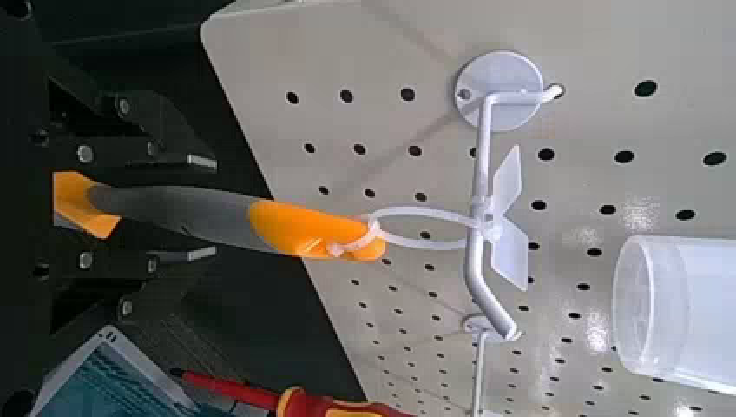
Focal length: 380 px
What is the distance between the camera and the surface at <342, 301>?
30.1 centimetres
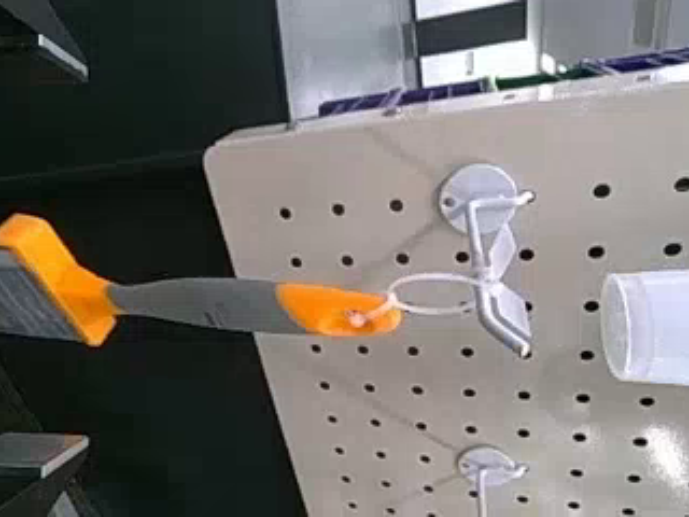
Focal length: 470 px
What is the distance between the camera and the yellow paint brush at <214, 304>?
17.2 centimetres
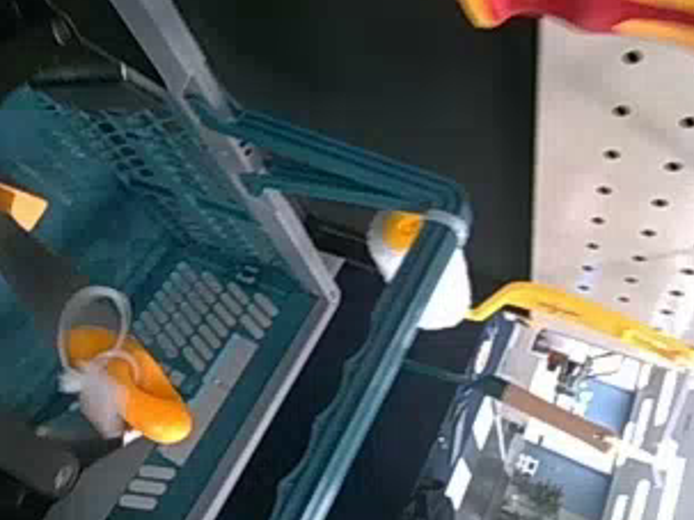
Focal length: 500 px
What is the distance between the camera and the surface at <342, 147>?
20.2 centimetres
